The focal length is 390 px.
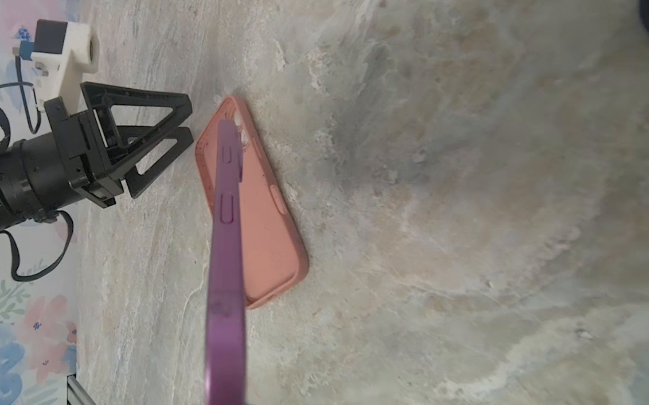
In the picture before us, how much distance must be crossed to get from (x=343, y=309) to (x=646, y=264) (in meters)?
0.129

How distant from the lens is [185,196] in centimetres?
36.2

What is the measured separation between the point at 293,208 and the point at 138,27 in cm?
34.3

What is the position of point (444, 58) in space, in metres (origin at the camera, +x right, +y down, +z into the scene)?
(0.054, -0.065, 0.210)

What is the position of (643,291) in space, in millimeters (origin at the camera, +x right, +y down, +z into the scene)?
(105, 29, 166)

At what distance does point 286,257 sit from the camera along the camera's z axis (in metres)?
0.272

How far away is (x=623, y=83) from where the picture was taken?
6.74 inches

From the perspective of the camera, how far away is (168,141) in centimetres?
37.3

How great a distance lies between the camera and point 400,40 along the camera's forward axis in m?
0.224

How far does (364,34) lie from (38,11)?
691 mm

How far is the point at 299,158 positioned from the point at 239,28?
0.419 feet

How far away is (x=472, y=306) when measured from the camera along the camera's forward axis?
19.8 cm

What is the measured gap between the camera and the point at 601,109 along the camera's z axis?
6.86 inches

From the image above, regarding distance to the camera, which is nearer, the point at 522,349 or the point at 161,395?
the point at 522,349

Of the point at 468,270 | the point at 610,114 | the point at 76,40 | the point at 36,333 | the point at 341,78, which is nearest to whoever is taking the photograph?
the point at 610,114

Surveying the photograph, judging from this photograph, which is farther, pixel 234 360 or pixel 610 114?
pixel 610 114

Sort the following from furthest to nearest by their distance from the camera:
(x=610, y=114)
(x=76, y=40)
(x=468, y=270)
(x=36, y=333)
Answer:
(x=36, y=333) → (x=76, y=40) → (x=468, y=270) → (x=610, y=114)

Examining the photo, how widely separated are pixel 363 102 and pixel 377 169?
0.127 ft

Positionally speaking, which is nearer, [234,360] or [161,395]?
[234,360]

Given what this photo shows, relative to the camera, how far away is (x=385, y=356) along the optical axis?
223mm

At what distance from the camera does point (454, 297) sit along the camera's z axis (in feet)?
0.666

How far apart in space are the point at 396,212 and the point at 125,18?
456 mm

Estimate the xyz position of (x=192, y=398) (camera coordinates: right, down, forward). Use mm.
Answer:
(-124, 175, 343)
